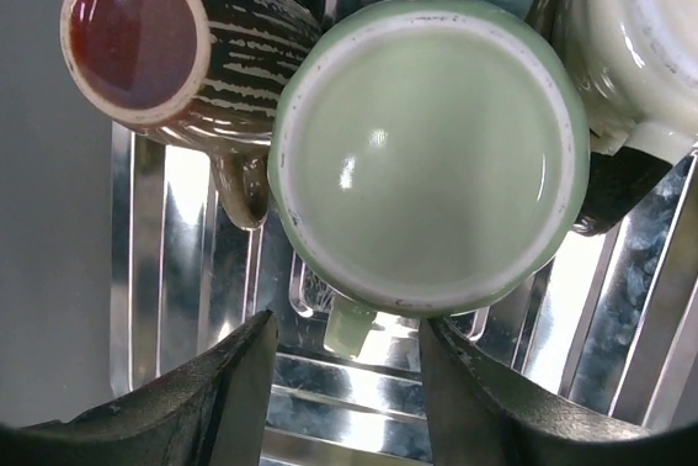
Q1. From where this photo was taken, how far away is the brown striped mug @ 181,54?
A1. 119mm

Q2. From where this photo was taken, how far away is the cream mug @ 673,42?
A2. 103mm

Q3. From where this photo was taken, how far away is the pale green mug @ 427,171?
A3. 115mm

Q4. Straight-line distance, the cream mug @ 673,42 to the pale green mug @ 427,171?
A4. 59mm

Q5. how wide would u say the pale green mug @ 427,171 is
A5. 77mm

